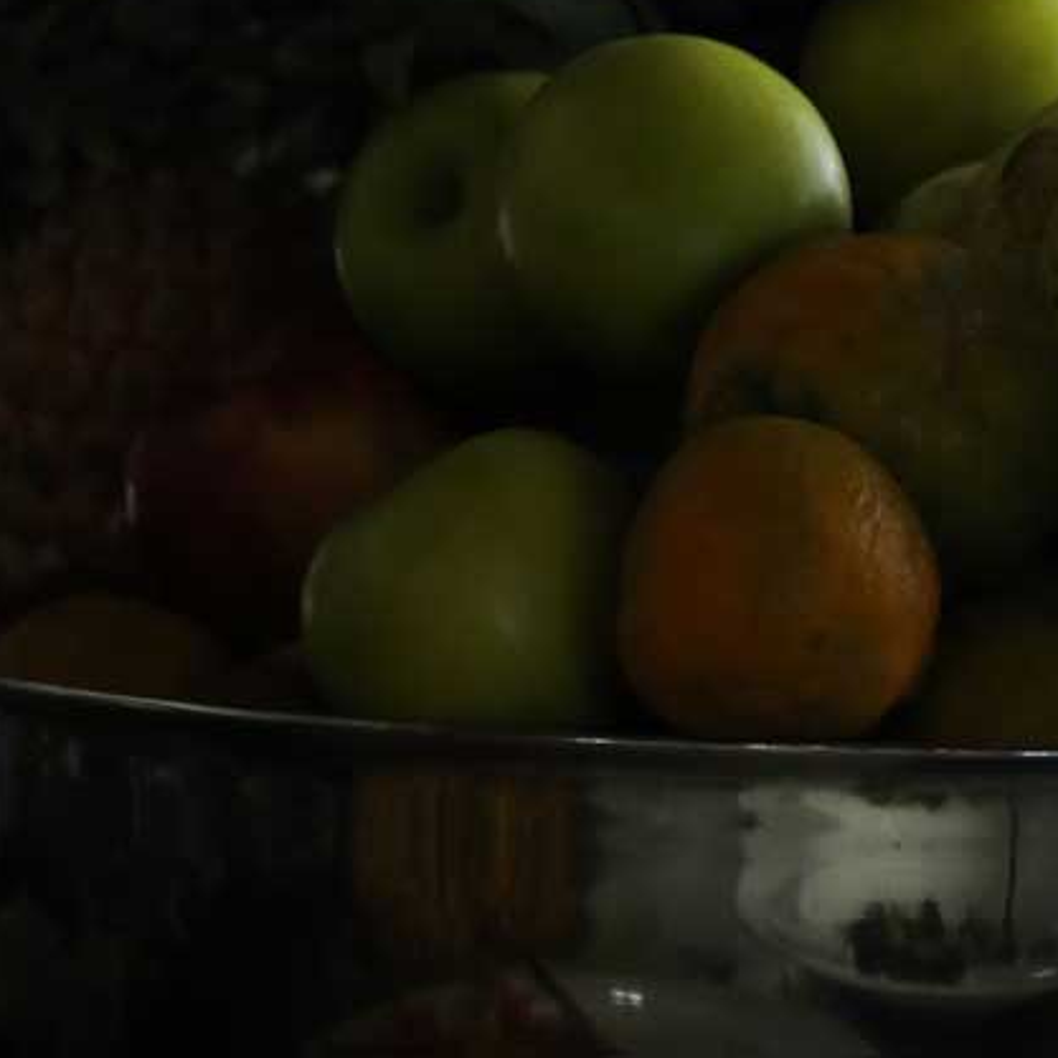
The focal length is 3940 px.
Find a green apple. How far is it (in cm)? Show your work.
Pixel: (660, 194)
Edges: (534, 305), (787, 82)
Size in pixels = sqrt((787 - 534)**2 + (305 - 82)**2) = 337 px
Actual size ~ 7.6 cm
Distance = focal length * actual size / size in pixels = 3940 * 7.6 / 337 = 88.9 cm
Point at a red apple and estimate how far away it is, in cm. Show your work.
Pixel: (270, 485)
Edges: (148, 587), (399, 374)
Size in pixels = sqrt((399 - 148)**2 + (587 - 374)**2) = 329 px
Actual size ~ 7.7 cm
Distance = focal length * actual size / size in pixels = 3940 * 7.7 / 329 = 92.2 cm
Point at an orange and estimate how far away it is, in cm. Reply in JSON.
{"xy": [912, 386], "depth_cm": 81.5}
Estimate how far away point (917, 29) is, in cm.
104.4
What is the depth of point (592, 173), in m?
0.881
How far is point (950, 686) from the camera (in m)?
0.796
